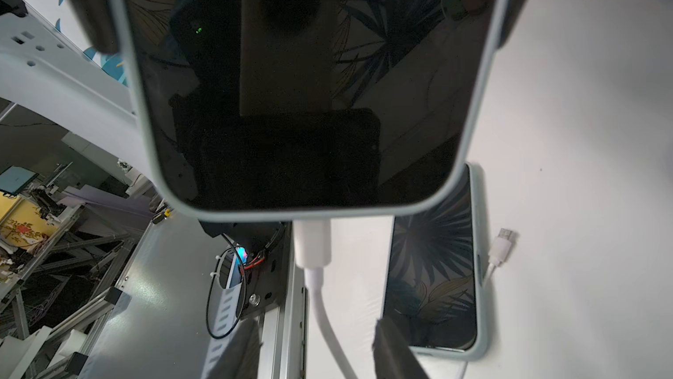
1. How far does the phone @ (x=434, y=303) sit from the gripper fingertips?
Measured from the fingertips, the phone @ (x=434, y=303) is 0.149 meters away.
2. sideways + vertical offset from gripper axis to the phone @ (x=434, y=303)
In gripper coordinates, pointing the fingers straight at the phone @ (x=434, y=303) calls for a shift of 0.084 meters to the right and 0.089 meters down.
